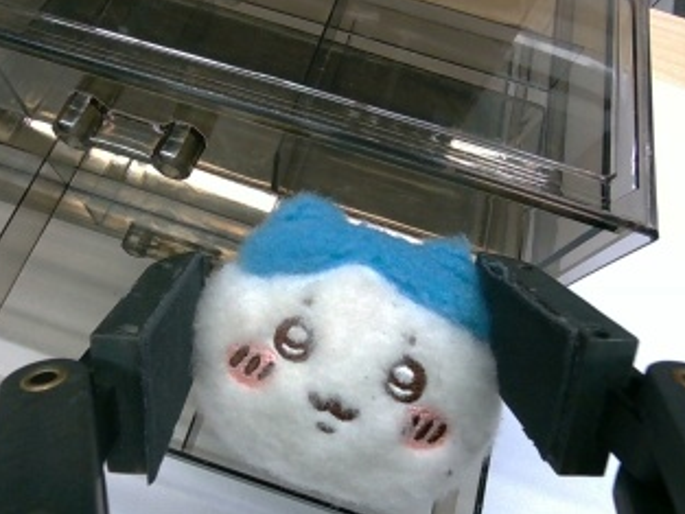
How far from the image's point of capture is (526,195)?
102mm

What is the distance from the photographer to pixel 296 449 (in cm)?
7.2

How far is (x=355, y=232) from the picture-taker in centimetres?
8.1

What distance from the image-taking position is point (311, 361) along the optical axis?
0.234 feet

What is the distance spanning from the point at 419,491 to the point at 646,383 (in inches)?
1.40

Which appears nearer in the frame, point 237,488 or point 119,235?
point 237,488

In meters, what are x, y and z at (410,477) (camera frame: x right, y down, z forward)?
(0.010, 0.034, 0.074)

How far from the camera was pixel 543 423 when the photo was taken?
0.07 meters

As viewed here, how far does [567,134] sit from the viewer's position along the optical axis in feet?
0.43

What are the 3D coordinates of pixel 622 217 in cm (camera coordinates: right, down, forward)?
(5.6, -0.8, 10.2)

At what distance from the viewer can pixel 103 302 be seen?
176mm

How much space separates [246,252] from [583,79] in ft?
0.36

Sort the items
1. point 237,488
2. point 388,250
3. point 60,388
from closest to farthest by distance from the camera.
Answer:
1. point 60,388
2. point 388,250
3. point 237,488

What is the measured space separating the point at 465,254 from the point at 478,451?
33 mm

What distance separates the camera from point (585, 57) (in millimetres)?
139

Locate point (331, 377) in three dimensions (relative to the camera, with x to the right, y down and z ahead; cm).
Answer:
(-0.2, 1.8, 7.1)

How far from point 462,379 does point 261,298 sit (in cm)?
3.4

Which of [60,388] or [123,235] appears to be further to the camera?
[123,235]

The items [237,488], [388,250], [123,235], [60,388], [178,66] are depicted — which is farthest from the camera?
[123,235]

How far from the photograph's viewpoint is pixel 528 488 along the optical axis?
0.589ft

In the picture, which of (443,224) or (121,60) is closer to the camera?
(121,60)

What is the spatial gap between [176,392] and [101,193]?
107mm
